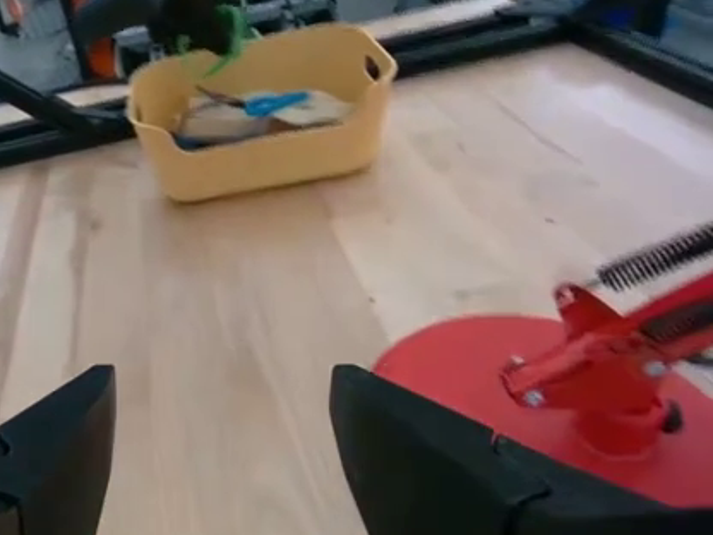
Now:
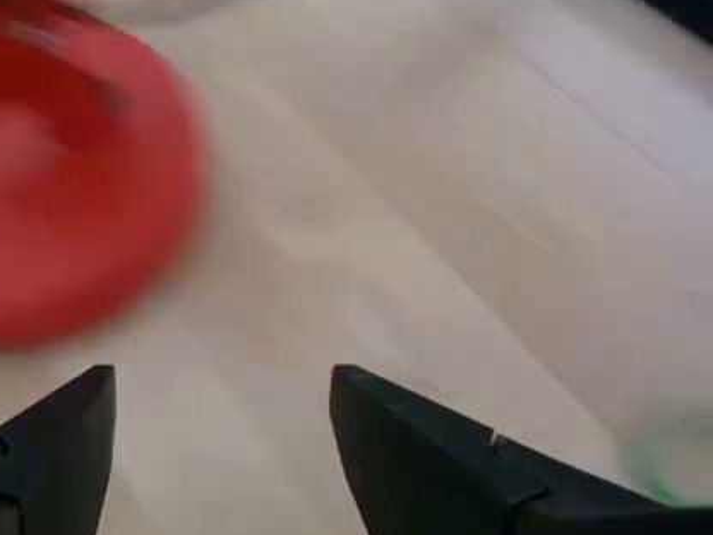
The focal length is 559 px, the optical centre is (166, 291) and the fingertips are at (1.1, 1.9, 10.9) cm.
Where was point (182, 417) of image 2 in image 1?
out of view
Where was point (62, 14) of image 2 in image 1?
[693, 361]
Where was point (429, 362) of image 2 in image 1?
out of view
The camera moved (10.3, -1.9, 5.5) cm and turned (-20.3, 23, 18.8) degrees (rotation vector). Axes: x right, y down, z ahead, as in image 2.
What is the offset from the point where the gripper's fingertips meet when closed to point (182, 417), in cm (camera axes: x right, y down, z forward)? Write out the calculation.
Match in image 1: out of view, so can't triangulate
Estimated depth ≈ 19.3 cm
Right of the camera = (x - centre x) · depth / focal length = (182 - 166) · 19.3 / 559 = 0.6 cm
Down from the camera = (y - centre y) · depth / focal length = (417 - 291) · 19.3 / 559 = 4.4 cm
Offset = (right, down, depth) - fingertips = (0.6, 4.4, 19.3) - (1.1, 1.9, 10.9) = (-0.5, 2.5, 8.4) cm
Between the fingers? no
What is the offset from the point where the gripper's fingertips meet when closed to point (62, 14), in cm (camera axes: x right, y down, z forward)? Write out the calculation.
Match in image 1: (693, 361)
Lens distortion: small
With the camera's turn undone = (693, 361) rotated by (20.3, -23, -18.8) degrees = (359, 55)
Shift in x = 359 - 62 = 297 px
Pixels from centre = 359 - 166 = 193 px
Depth = (focal length · move right - pixels from centre · move ahead) / shift = (559 · 10.3 - 193 · 5.5) / 297 = (5757.7 - 1061.5) / 297 = 4696.2 / 297 = 15.8 cm
Right of the camera = (x - centre x) · depth / focal length = (62 - 166) · 15.8 / 559 = -2.9 cm
Down from the camera = (y - centre y) · depth / focal length = (14 - 291) · 15.8 / 559 = -7.8 cm
Offset = (right, down, depth) - fingertips = (-2.9, -7.8, 15.8) - (1.1, 1.9, 10.9) = (-4.0, -9.7, 4.9) cm
Between the fingers? no
